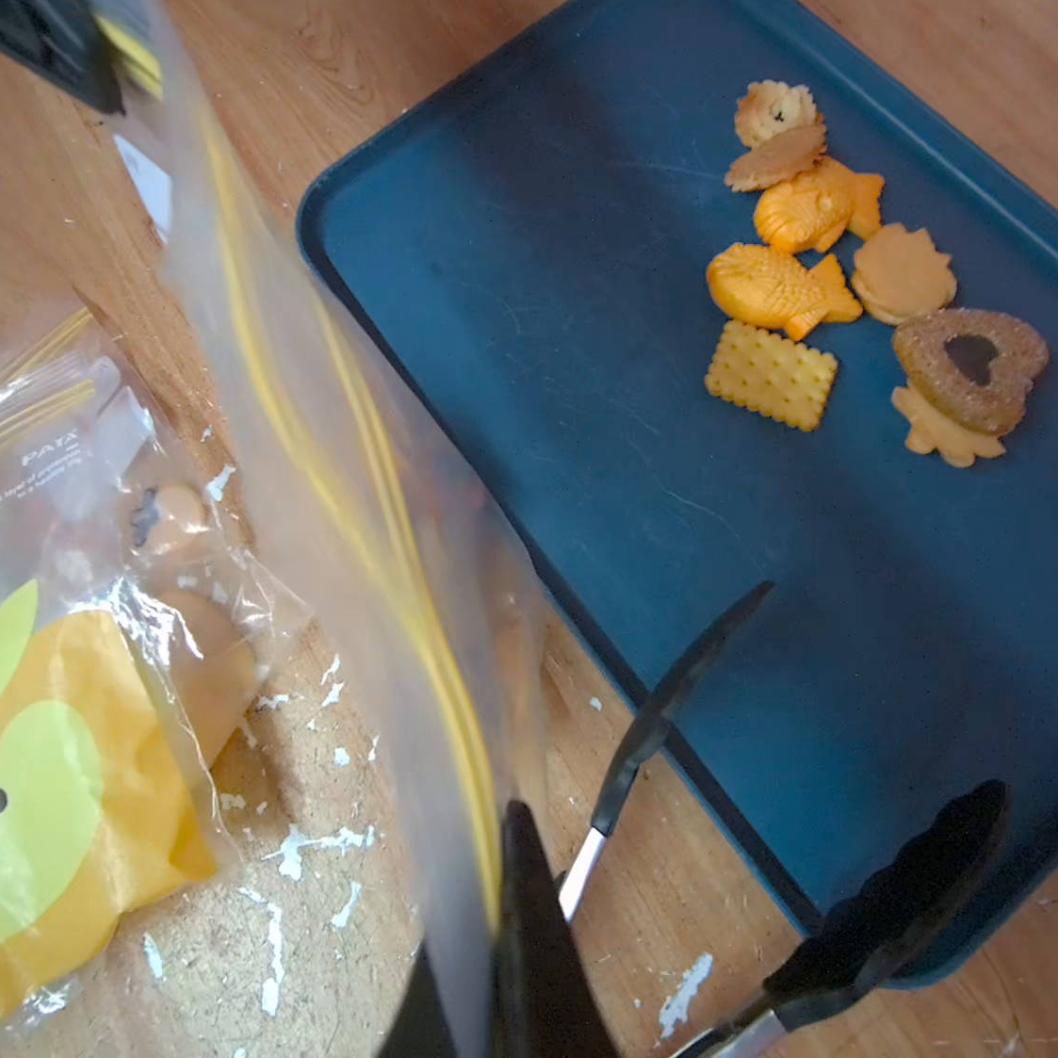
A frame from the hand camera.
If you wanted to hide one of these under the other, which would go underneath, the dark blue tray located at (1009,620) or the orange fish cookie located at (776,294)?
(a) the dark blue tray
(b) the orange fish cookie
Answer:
b
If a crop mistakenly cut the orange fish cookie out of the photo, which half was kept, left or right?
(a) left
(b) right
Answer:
a
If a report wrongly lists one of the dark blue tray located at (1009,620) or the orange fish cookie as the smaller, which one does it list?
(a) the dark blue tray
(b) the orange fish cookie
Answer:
a
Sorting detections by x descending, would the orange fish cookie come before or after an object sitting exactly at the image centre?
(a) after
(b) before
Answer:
b
